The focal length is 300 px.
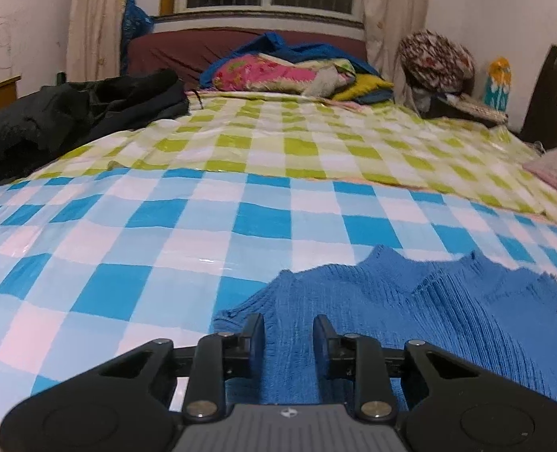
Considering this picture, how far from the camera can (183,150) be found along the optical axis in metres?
0.45

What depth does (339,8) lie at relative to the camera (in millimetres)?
1723

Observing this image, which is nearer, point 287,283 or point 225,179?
point 287,283

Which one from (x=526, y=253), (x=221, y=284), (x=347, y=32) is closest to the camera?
(x=221, y=284)

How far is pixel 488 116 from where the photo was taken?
1.11 metres

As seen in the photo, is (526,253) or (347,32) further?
(347,32)

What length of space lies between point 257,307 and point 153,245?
0.384 feet

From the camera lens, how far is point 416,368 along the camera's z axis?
0.241 ft

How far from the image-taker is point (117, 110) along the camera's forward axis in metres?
0.59

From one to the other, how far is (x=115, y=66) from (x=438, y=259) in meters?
2.15

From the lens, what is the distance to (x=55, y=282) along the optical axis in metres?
0.19

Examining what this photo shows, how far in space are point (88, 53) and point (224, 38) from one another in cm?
91.8

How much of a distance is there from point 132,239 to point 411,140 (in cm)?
62.9

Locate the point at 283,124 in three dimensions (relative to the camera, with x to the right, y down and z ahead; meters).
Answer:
(0.010, -0.221, 0.624)

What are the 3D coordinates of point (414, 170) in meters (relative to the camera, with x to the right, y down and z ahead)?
(0.228, -0.097, 0.462)

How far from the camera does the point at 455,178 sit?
1.552ft

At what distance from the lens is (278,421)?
0.174ft

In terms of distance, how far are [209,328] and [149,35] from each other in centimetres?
216.3

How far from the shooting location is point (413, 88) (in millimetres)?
1647

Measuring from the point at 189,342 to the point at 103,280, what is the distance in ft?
0.31

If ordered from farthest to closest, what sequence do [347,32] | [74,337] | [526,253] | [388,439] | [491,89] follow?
1. [347,32]
2. [491,89]
3. [526,253]
4. [74,337]
5. [388,439]

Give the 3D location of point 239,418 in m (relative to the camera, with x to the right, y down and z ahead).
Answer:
(-0.009, 0.041, 0.054)

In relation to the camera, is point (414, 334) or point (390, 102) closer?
point (414, 334)
